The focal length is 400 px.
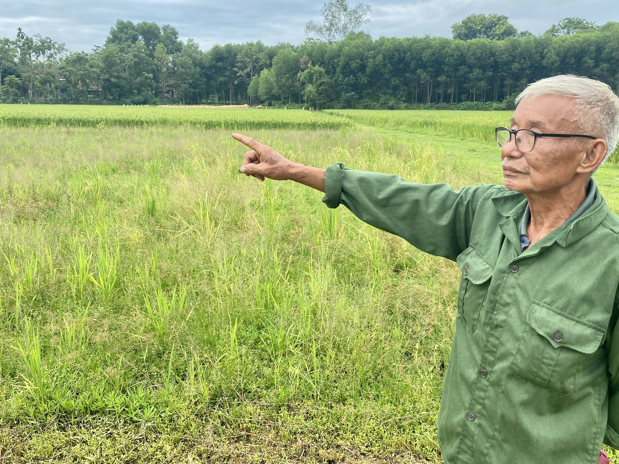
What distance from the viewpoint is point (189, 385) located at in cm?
232

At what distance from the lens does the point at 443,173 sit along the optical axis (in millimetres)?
6865

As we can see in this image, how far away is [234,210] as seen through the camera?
4.99 m

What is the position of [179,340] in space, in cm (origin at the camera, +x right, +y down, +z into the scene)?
(-85, 72, 265)

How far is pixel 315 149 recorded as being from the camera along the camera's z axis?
32.1 ft

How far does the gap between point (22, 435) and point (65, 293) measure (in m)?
1.32

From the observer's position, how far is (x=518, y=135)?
117 cm

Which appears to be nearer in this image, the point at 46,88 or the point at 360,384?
the point at 360,384

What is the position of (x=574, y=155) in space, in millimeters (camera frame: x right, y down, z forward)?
(719, -207, 1086)

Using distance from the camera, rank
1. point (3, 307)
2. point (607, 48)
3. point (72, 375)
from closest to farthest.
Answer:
point (72, 375) → point (3, 307) → point (607, 48)

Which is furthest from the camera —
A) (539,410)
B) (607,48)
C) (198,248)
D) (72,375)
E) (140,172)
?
(607,48)

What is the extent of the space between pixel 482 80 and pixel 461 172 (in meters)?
65.7

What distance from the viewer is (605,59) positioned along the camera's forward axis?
5955 centimetres

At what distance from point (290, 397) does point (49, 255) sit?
251 cm

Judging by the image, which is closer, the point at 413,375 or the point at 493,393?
the point at 493,393

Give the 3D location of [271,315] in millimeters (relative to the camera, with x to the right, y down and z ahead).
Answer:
(-273, 610, 2928)

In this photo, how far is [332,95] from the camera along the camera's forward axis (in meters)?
56.1

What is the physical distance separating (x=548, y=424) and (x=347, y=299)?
2067 mm

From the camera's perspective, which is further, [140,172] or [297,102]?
[297,102]

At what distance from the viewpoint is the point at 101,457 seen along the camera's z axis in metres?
1.98

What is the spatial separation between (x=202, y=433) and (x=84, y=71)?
7620 cm

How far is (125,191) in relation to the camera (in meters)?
6.04

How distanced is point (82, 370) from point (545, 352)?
96.5 inches
